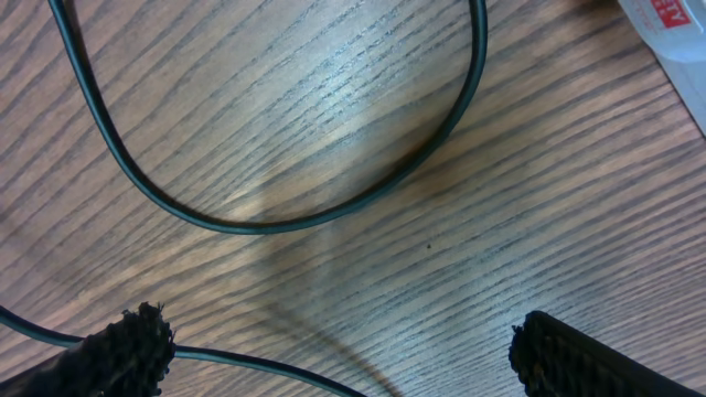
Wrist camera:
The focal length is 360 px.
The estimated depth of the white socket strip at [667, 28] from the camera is 9 cm.
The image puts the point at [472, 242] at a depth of 14 cm.
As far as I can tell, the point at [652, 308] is 14 cm from the camera.
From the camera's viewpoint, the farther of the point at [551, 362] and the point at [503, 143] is the point at [503, 143].
